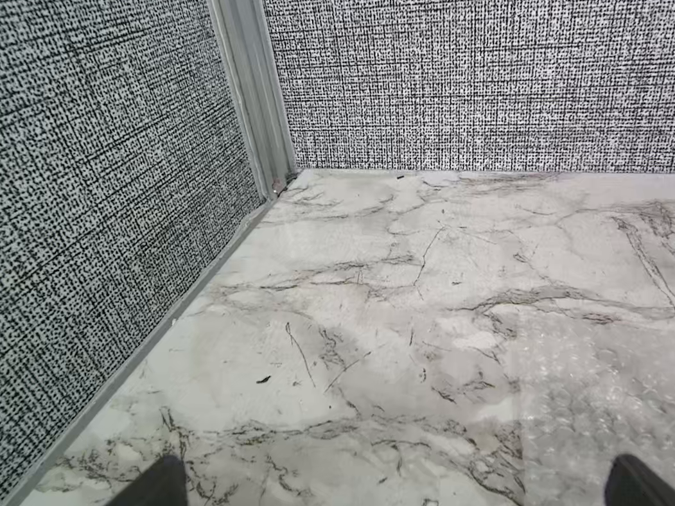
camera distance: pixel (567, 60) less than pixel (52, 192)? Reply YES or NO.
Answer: NO
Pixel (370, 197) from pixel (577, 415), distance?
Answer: 26 centimeters
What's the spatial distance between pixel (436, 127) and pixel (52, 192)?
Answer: 36 centimeters
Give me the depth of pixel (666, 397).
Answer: 21 centimeters
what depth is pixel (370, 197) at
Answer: 43 centimeters
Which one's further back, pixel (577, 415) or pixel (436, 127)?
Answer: pixel (436, 127)
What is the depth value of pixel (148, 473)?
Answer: 9 centimeters
